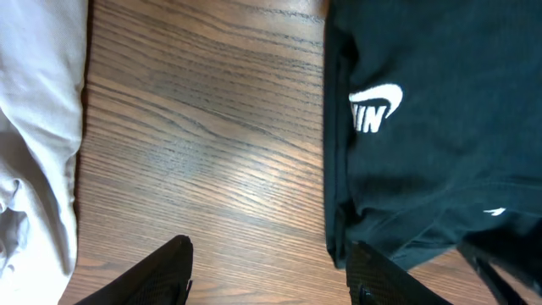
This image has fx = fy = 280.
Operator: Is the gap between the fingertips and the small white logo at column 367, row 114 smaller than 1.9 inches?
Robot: No
